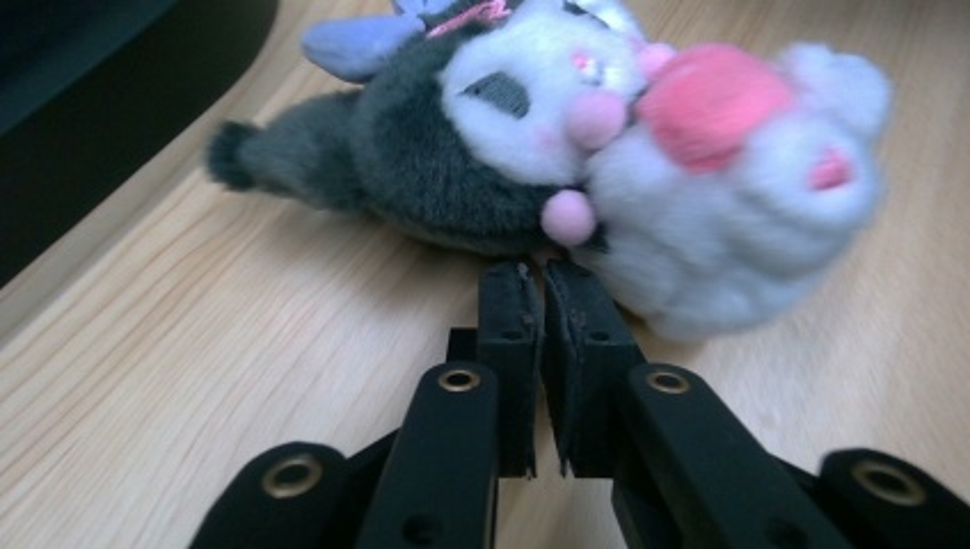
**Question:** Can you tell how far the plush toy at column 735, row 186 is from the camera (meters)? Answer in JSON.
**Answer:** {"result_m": 0.084}

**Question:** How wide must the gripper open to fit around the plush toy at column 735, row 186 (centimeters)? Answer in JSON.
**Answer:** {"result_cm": 4.4}

